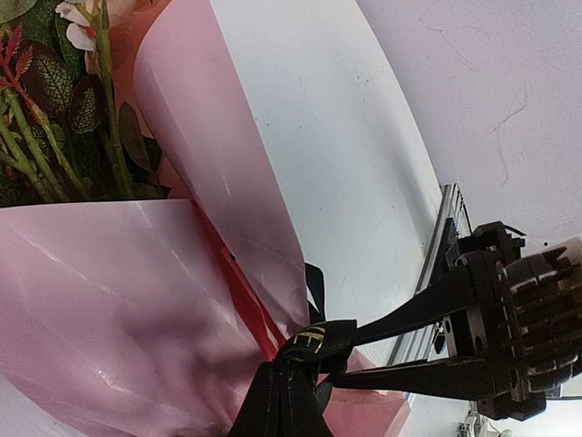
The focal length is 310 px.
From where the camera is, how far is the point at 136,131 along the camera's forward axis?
0.14 m

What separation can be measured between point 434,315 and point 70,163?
0.18 metres

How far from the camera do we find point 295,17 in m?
0.31

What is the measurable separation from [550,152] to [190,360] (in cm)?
65.6

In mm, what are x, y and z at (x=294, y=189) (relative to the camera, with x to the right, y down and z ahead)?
(3, -25, 265)

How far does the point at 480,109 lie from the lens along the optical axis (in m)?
0.48

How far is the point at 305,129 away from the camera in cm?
28.7

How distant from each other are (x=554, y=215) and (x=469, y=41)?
0.40 m

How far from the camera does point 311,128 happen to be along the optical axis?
29.4 centimetres

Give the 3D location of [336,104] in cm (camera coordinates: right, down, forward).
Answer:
(5.2, -12.9, 33.5)

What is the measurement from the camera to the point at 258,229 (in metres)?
0.12

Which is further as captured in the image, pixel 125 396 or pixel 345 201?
pixel 345 201

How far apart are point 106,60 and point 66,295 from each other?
107 mm

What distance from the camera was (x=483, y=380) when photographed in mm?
110

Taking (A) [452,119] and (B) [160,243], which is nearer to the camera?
(B) [160,243]

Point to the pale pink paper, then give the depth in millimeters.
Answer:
(108,311), 87 millimeters

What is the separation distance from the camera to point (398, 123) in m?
0.46

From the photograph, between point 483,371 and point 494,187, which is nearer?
point 483,371
